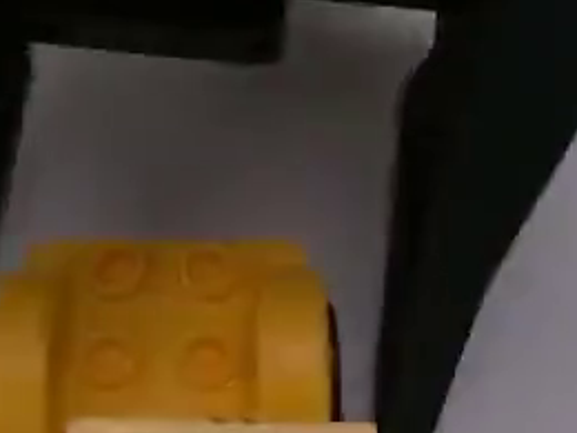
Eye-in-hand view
### From the camera, how far is pixel x=544, y=269? No need to be exact.
18 cm

### How far into the scene is pixel x=469, y=152, counting from the camera? No need to be exact.
12 cm

### depth of pixel x=100, y=92
No need to be exact.
20 cm

### Depth reading at pixel x=156, y=411? No need to be exact.
14 cm

### nearer the camera? pixel x=178, y=27 or pixel x=553, y=87
pixel x=553, y=87

### How far is pixel x=178, y=27 from pixel x=469, y=152? No need to be exact.
6 cm

